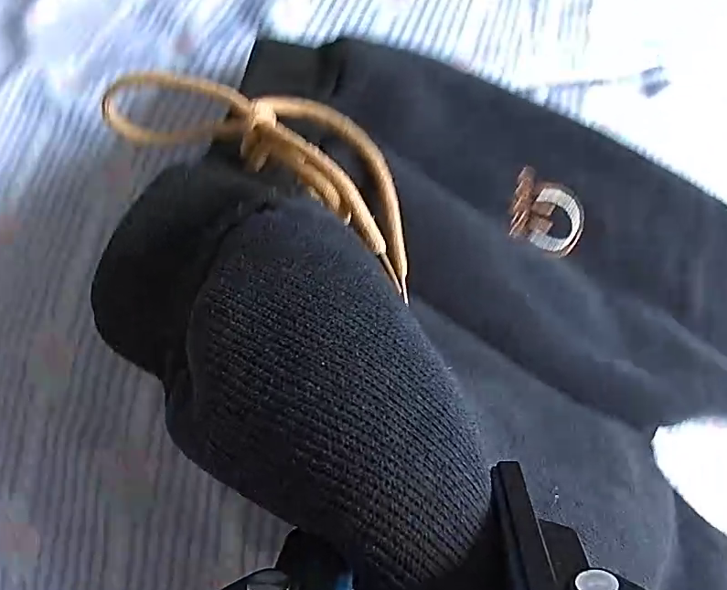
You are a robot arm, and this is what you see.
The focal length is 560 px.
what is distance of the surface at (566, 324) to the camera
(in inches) around 10.2 in
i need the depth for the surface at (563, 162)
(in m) around 0.286 m
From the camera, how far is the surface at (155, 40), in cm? around 28.1 cm
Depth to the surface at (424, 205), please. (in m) around 0.256 m
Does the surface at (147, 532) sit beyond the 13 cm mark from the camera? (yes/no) yes
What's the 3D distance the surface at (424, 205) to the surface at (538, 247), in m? around 0.063 m
